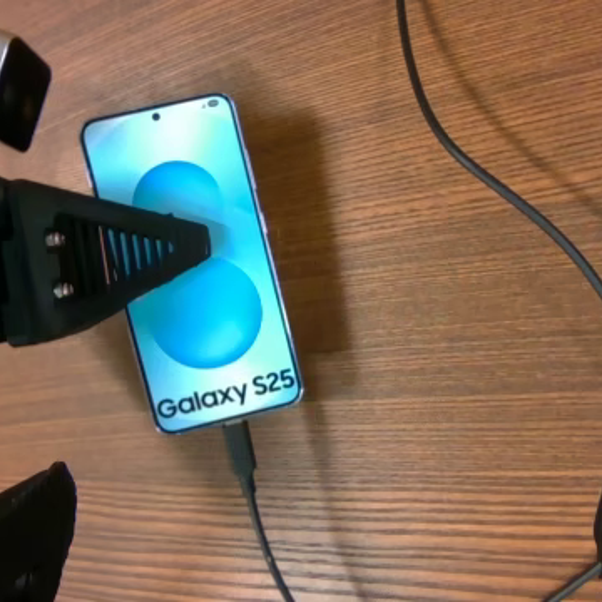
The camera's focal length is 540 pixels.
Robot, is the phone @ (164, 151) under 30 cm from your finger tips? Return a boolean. True
